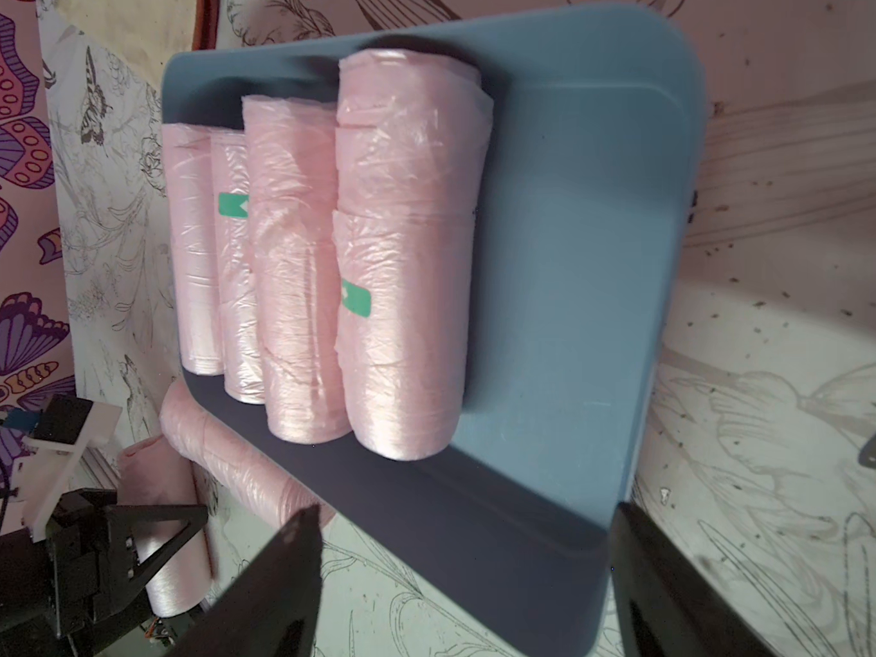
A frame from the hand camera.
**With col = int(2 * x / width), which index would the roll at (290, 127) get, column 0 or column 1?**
column 0

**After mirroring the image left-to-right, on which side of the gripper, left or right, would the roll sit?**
right

